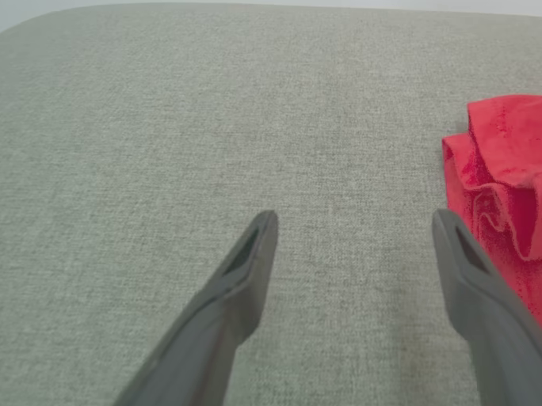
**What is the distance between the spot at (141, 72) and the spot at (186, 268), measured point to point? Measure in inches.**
6.9 in

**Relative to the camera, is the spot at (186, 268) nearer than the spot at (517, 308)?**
nope

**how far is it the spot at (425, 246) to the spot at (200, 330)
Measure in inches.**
4.4 in

